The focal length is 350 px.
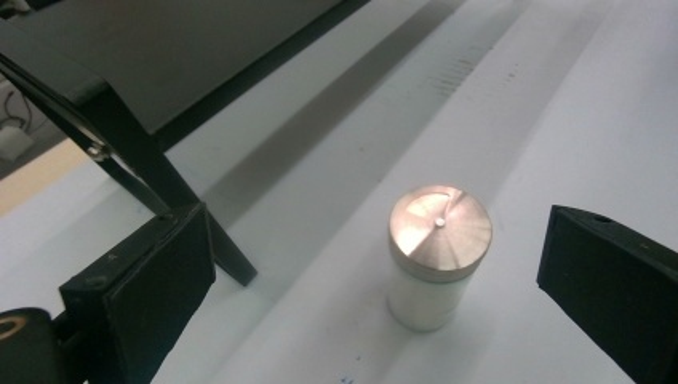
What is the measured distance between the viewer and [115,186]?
11.66 inches

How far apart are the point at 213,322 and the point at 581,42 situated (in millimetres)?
413

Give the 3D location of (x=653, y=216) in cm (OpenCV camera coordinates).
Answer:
(20.3, 1.6, 22.3)

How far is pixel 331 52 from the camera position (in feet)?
1.247

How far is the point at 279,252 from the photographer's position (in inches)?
9.35

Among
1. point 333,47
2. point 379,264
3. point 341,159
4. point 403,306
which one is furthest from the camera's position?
point 333,47

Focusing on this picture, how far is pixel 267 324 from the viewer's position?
0.209 metres

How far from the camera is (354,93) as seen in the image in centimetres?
33.2

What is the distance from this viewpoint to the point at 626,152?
256 mm

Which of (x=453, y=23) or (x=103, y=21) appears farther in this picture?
(x=453, y=23)

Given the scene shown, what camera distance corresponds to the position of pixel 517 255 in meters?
0.217

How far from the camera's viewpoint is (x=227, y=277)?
0.753 ft

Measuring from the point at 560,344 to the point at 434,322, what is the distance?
70 mm

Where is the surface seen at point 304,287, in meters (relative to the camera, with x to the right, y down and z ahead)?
(-0.022, 0.060, 0.220)

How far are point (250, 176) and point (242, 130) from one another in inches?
2.29

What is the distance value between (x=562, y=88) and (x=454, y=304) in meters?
0.243

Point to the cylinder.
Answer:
[435, 258]

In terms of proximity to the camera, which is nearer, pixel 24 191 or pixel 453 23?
pixel 24 191
